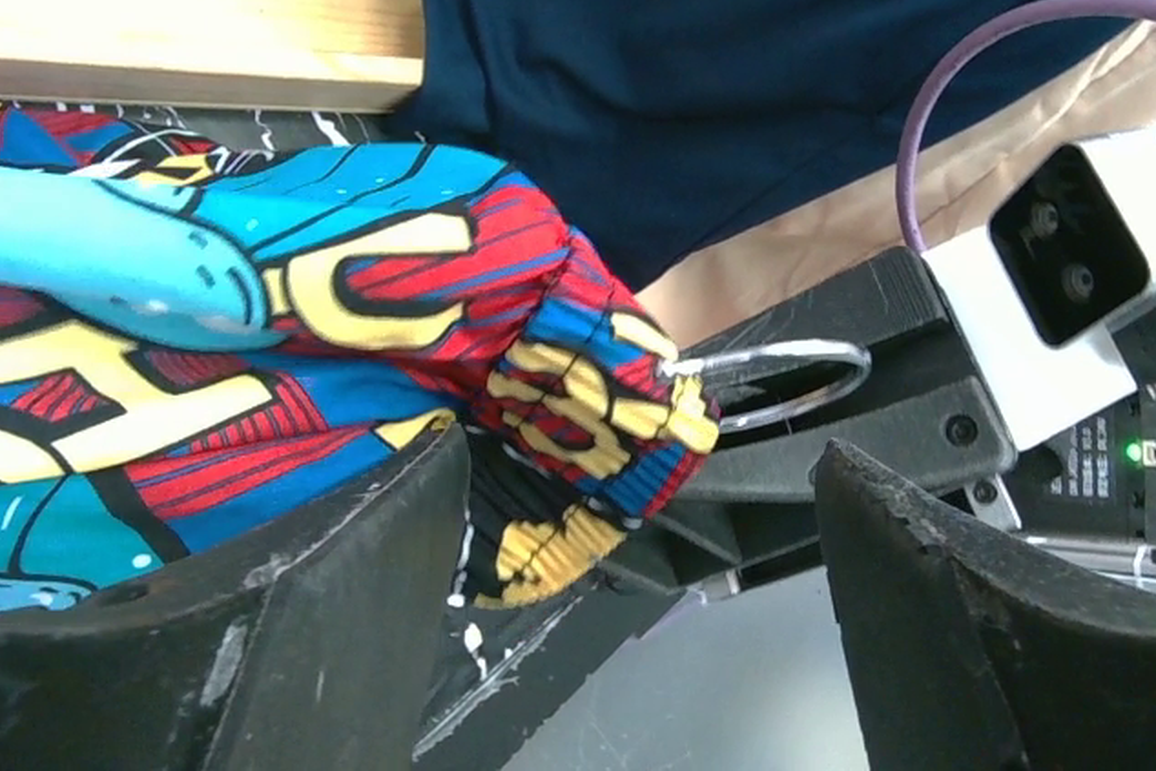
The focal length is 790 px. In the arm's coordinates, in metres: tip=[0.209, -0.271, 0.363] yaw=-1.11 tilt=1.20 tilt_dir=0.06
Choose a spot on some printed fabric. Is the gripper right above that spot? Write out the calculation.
Printed fabric: at (110, 414)
Spot straight below the gripper: (633, 434)
Gap right in the image ~ -0.077 m
Gap up in the image ~ 0.002 m
Image right, in the arm's axes = (cos(yaw), sin(yaw)) = (cos(-1.11), sin(-1.11)) = (0.445, -0.896)
Image up, in the arm's axes = (-sin(yaw), cos(yaw)) = (0.896, 0.445)
Move = gap right * image right + gap up * image up = -0.077 * (0.445, -0.896) + 0.002 * (0.896, 0.445) = (-0.032, 0.070) m
Target = tip + move = (0.209, -0.271) + (-0.032, 0.070) = (0.177, -0.201) m
Length of the move = sqrt((-0.032)**2 + 0.070**2) = 0.077 m
Lined up (within 0.02 m)? 0.077 >= 0.02, so no
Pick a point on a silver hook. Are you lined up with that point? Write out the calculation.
Silver hook: at (803, 350)
Spot straight below the gripper: (633, 434)
Gap right in the image ~ 0.055 m
Gap up in the image ~ 0.022 m
Image right, in the arm's axes = (cos(yaw), sin(yaw)) = (cos(-1.11), sin(-1.11)) = (0.445, -0.896)
Image up, in the arm's axes = (-sin(yaw), cos(yaw)) = (0.896, 0.445)
Move = gap right * image right + gap up * image up = 0.055 * (0.445, -0.896) + 0.022 * (0.896, 0.445) = (0.044, -0.039) m
Target = tip + move = (0.209, -0.271) + (0.044, -0.039) = (0.253, -0.310) m
Length of the move = sqrt(0.044**2 + (-0.039)**2) = 0.059 m
Lined up (within 0.02 m)? 0.059 >= 0.02, so no
